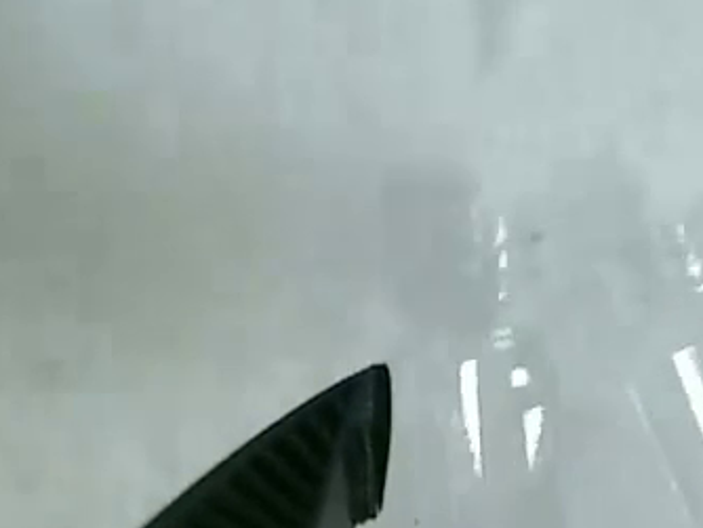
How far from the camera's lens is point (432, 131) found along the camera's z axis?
183 millimetres

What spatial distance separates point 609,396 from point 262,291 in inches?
2.89

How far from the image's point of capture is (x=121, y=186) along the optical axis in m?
0.192

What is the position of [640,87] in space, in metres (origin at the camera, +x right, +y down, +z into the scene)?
(0.055, -0.034, 0.177)

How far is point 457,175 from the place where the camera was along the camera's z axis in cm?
18.4

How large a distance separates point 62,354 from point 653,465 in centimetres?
12.2

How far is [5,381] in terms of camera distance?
0.660ft

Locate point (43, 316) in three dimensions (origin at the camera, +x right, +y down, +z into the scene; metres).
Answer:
(-0.061, 0.011, 0.198)

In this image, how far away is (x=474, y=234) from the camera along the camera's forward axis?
18.6cm

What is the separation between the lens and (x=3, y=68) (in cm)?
19.1

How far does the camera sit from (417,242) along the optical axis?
18.7cm

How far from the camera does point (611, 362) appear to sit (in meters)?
0.187

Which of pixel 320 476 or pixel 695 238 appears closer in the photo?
pixel 320 476

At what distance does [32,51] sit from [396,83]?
0.069 meters

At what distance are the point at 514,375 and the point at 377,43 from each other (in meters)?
0.071

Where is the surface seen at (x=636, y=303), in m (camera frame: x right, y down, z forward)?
(0.057, 0.008, 0.185)

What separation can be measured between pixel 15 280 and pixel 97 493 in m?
0.047

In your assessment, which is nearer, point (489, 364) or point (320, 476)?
point (320, 476)

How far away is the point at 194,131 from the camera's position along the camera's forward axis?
0.188 meters

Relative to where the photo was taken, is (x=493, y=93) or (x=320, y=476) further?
(x=493, y=93)
